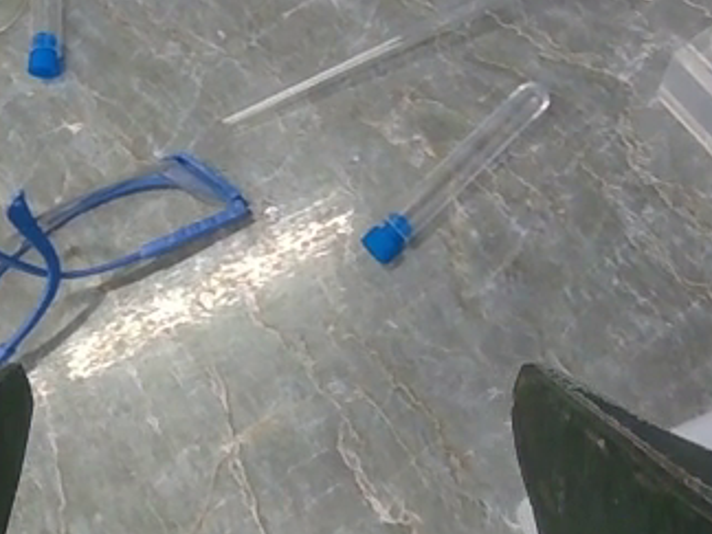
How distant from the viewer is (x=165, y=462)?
318 millimetres

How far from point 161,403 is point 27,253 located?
8.8 centimetres

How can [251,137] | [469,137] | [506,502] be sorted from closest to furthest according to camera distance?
[506,502] → [469,137] → [251,137]

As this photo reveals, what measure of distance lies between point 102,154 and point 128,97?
0.03m

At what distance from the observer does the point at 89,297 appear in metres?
0.34

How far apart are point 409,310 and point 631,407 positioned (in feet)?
0.27

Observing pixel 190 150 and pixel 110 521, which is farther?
pixel 190 150

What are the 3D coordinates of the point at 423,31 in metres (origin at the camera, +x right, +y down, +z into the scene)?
(0.026, -0.092, 0.341)

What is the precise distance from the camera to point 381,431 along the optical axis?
0.31 metres

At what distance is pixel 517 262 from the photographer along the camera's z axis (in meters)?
0.32

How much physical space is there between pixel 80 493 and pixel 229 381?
0.237 feet

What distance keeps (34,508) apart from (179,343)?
0.09 m

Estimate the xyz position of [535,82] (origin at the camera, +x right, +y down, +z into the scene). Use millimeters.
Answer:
(66, -68, 326)

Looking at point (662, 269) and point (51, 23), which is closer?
point (662, 269)

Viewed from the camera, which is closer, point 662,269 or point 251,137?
point 662,269

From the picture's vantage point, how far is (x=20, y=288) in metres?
0.34

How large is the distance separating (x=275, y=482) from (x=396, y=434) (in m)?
0.05

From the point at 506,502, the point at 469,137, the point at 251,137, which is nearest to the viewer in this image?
the point at 506,502

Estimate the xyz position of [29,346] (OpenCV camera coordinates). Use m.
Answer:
(-0.132, 0.032, 0.336)

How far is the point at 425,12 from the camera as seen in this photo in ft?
1.13

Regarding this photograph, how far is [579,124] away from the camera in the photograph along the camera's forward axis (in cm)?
32.5

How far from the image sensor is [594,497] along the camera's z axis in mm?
117

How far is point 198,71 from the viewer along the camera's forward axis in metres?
0.35
